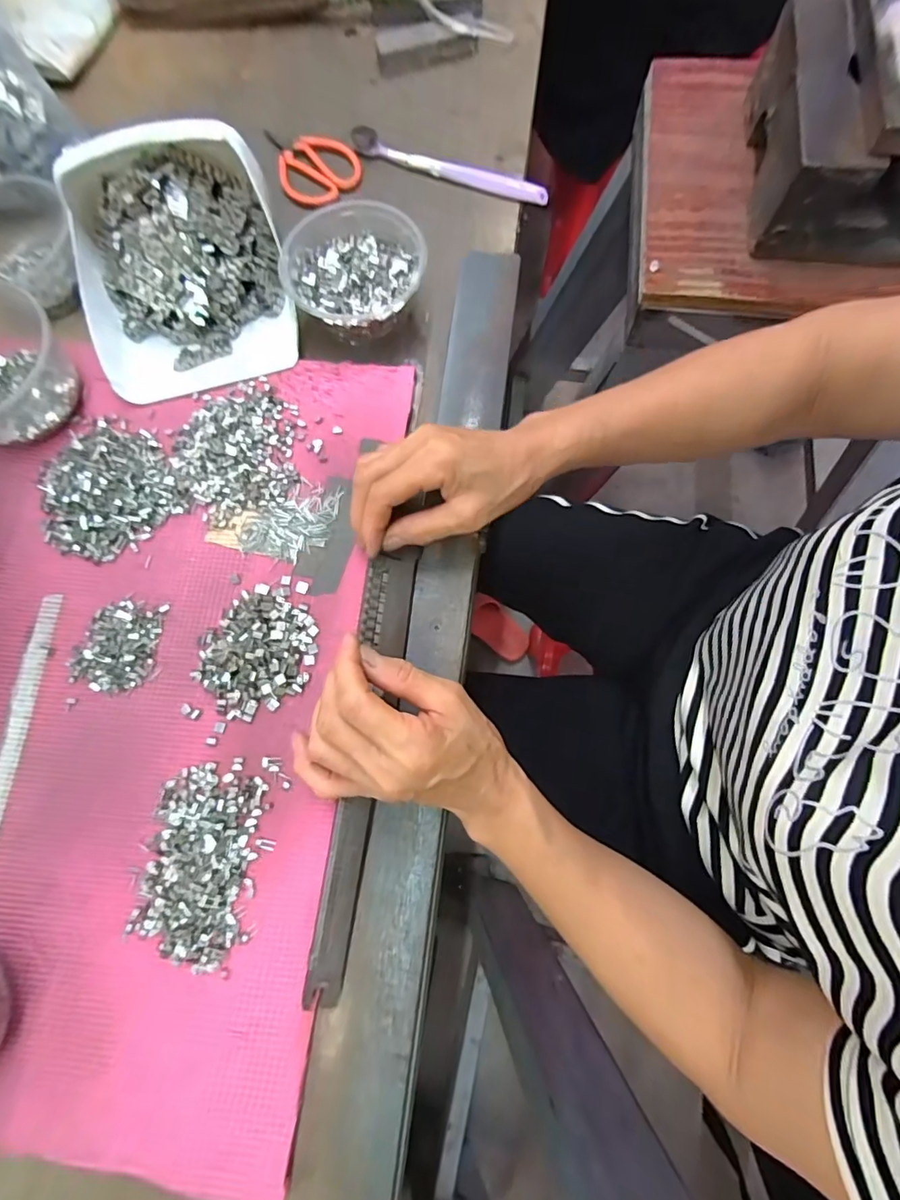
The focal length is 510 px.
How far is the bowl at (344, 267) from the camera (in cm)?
39.5
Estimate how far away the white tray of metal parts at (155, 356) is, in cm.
39.2
